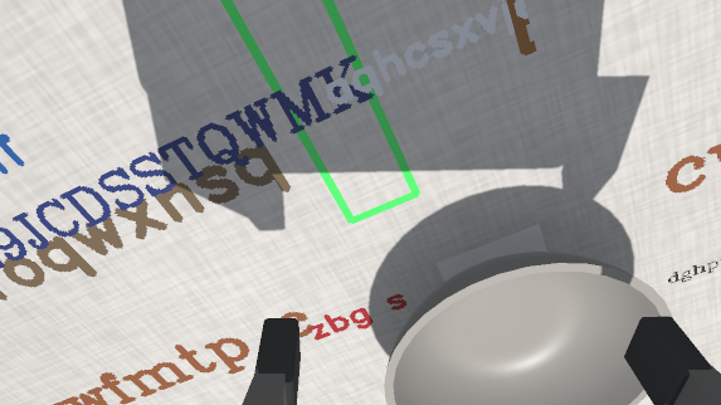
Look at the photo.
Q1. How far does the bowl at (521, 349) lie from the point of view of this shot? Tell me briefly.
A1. That's 193 millimetres.

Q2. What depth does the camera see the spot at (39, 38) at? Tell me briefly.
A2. It's about 124 millimetres away.

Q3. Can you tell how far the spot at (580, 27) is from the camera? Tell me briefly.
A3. Close to 133 millimetres.

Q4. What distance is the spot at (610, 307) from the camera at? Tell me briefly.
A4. Maybe 173 millimetres.

